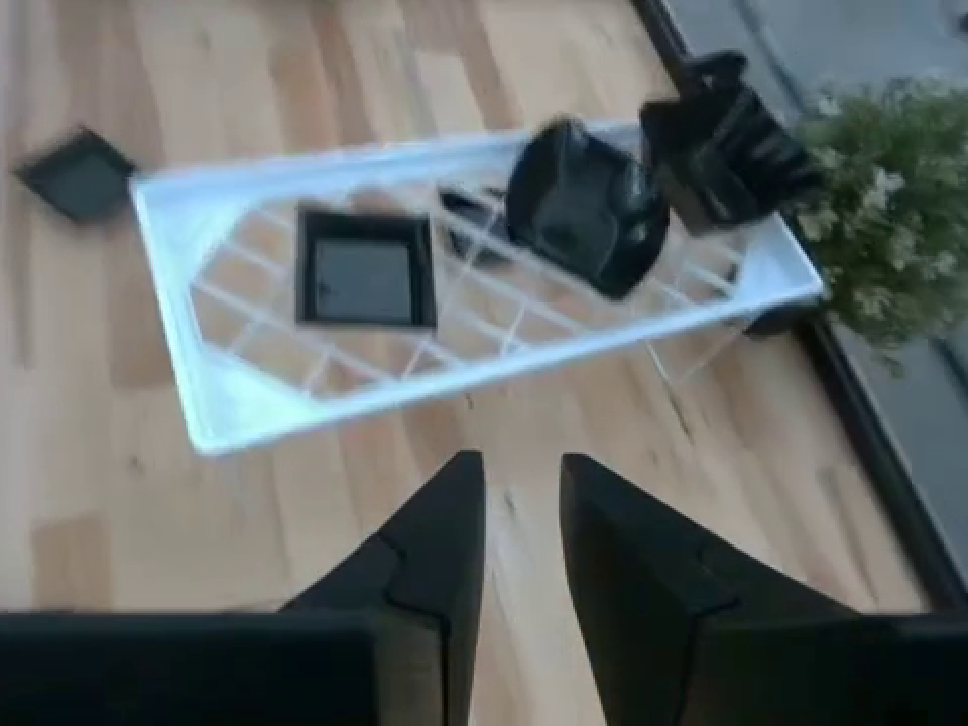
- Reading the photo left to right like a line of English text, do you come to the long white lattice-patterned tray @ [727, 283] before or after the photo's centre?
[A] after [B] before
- A
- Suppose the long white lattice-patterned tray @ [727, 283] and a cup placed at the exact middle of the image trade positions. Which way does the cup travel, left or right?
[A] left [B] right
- B
